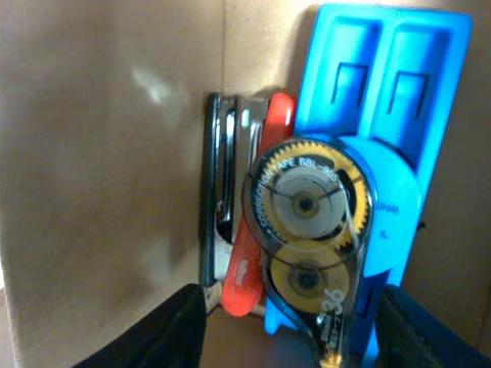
left/right shift for the tape roller at (311, 235) - 0.4 in right.
the blue holder at (398, 61) left/right from fingers - 1.6 in right.
depth to the blue holder at (398, 61) - 4.6 in.
fingertip approach offset of the tape roller at (311, 235) - 0.9 in.
